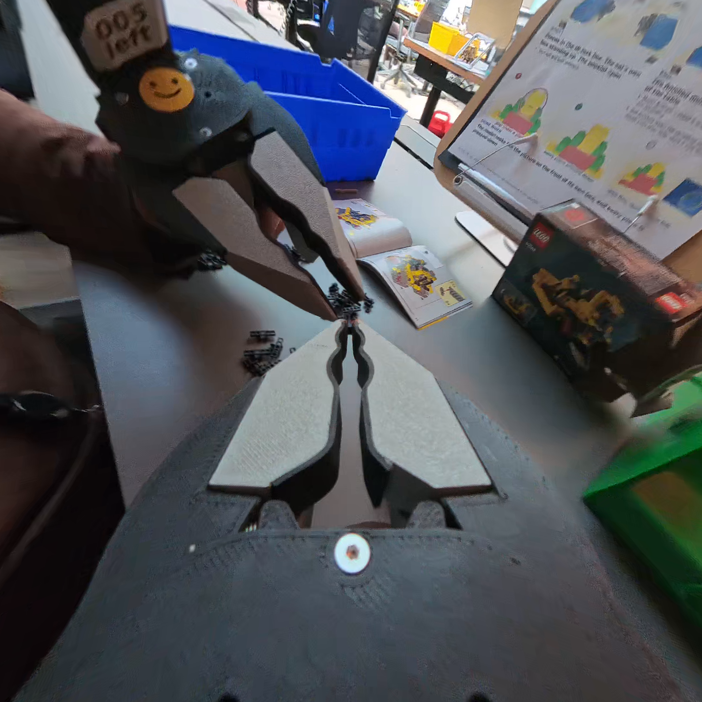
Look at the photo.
[INFO] straight-line distance pixel column 396, row 317 to the propped instruction board seen at column 588, row 114: 0.313 metres.
[INFO] 3D dist pixel column 525, row 15 to the blue bin seen at column 323, row 106: 2.875 metres.
[INFO] farther from lens, pixel column 499, row 246 or the propped instruction board seen at column 588, row 114: Pixel column 499, row 246.
[INFO] real distance pixel column 636, row 333 to the open instruction booklet seen at column 418, row 281: 0.195 metres.
[INFO] camera range to the open instruction booklet seen at column 418, row 281: 0.340 metres.
[INFO] camera range to pixel column 525, row 15: 2.016 metres.
[INFO] distance from camera to the blue bin seen at column 323, row 106: 0.358 metres.
